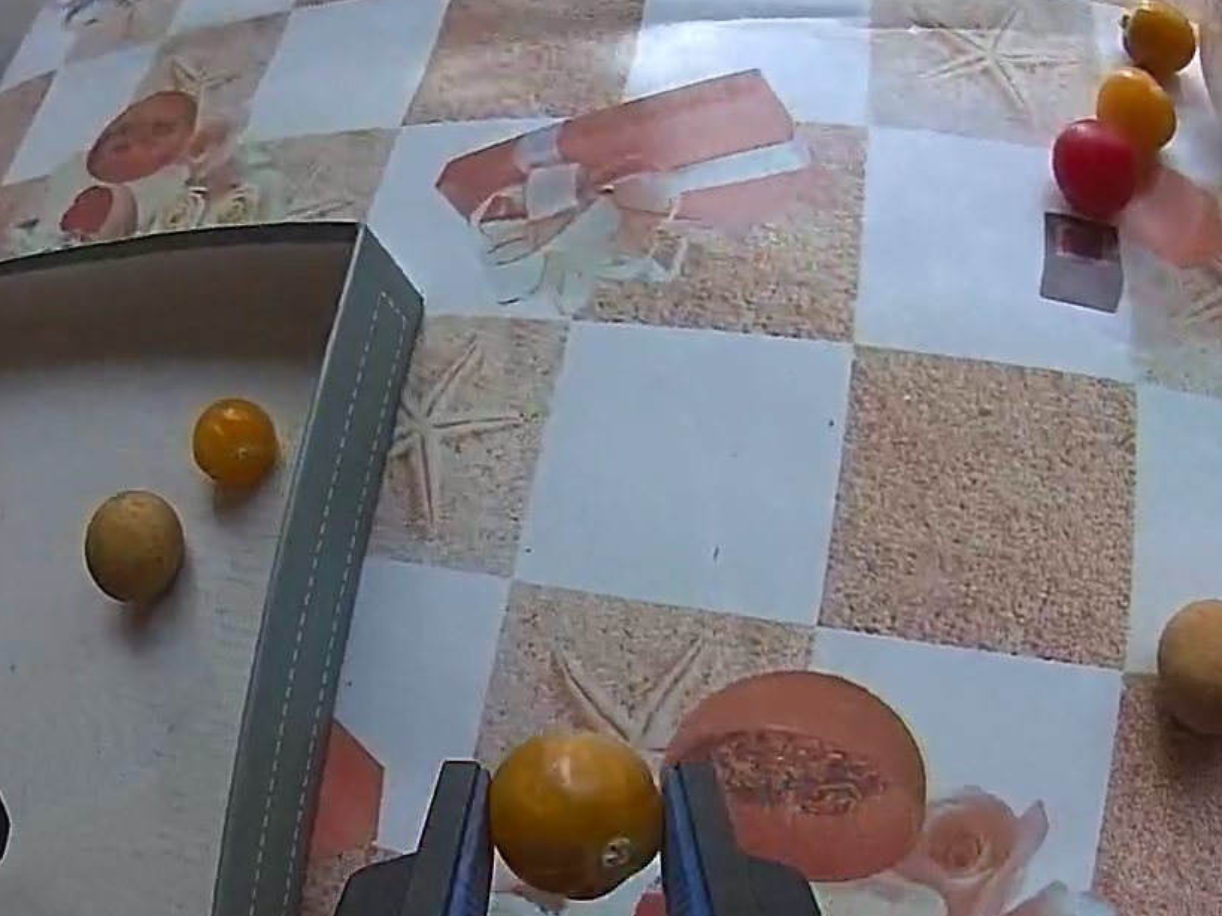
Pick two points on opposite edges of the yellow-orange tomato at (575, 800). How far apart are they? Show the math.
Physical span ~ 2.1 cm
Edge pixels: (575, 733), (575, 897)
Span in the image = 897 - 733 = 164 px
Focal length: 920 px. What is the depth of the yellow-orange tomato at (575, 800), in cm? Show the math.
Distance = focal length * physical span / span in the image = 920 * 2.1 / 164 = 11.8 cm
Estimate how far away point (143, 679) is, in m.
0.217
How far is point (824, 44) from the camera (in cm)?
21.4
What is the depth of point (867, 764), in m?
0.171
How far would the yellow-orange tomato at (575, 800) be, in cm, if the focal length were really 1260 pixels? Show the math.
Distance = focal length * physical span / span in the image = 1260 * 2.1 / 164 = 16.1 cm
